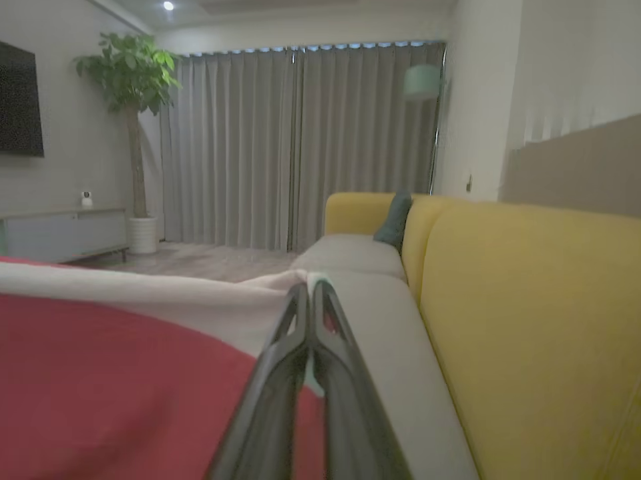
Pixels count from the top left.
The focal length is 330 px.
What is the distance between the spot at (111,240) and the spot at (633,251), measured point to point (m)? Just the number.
3.10

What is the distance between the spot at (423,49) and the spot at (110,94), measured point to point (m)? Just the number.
2.89

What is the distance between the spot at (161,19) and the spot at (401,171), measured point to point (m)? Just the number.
2.89

